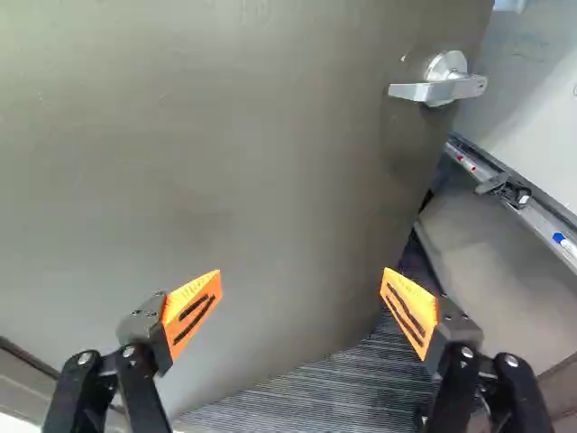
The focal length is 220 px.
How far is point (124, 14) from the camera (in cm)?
20.4
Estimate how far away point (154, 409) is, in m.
0.08
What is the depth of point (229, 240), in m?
0.40
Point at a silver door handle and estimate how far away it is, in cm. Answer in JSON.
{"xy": [449, 83], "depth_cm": 30.7}
